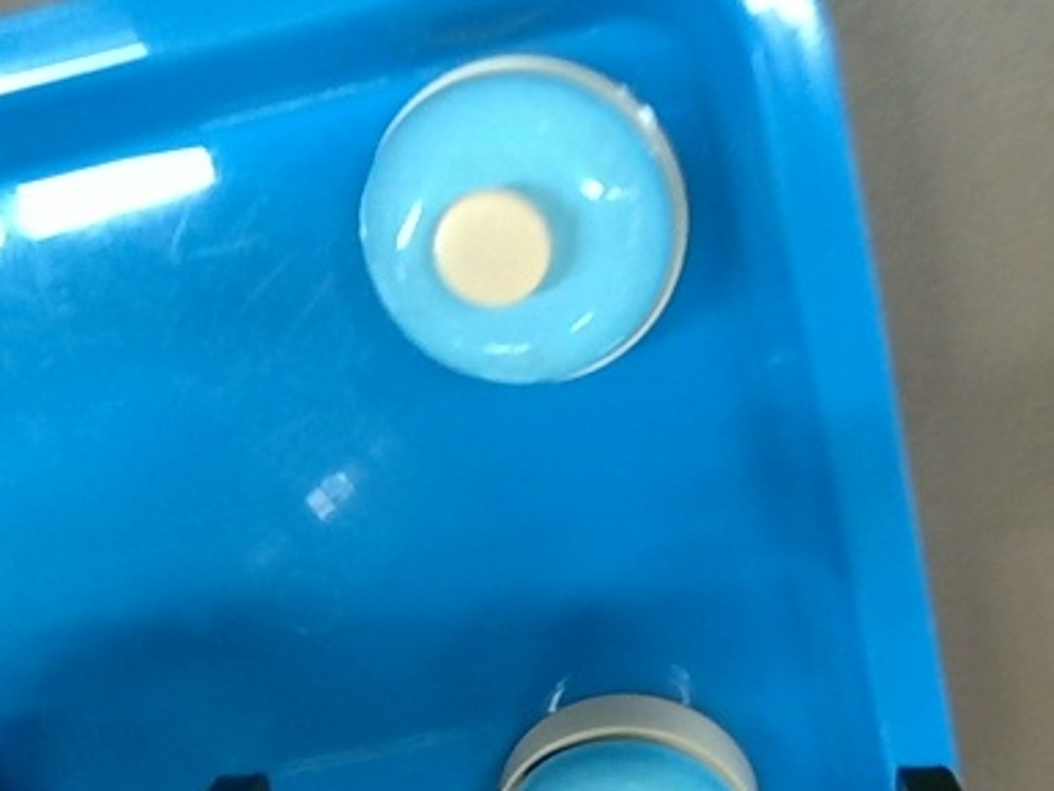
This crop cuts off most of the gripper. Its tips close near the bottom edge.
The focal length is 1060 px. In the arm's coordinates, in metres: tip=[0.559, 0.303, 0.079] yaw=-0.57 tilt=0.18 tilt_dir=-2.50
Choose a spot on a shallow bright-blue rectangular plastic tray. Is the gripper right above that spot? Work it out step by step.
Shallow bright-blue rectangular plastic tray: pixel (140, 521)
Where the gripper would land: (627, 563)
Gap right in the image ~ -0.114 m
Gap up in the image ~ 0.009 m
Image right, in the arm's axes = (cos(yaw), sin(yaw)) = (cos(-0.57), sin(-0.57)) = (0.842, -0.540)
Image up, in the arm's axes = (-sin(yaw), cos(yaw)) = (0.540, 0.842)
Move = gap right * image right + gap up * image up = -0.114 * (0.842, -0.540) + 0.009 * (0.540, 0.842) = (-0.091, 0.069) m
New position = tip + move = (0.559, 0.303) + (-0.091, 0.069) = (0.468, 0.372) m
Length of the move = sqrt((-0.091)**2 + 0.069**2) = 0.114 m
Lined up (within 0.02 m)? 0.114 >= 0.02, so no
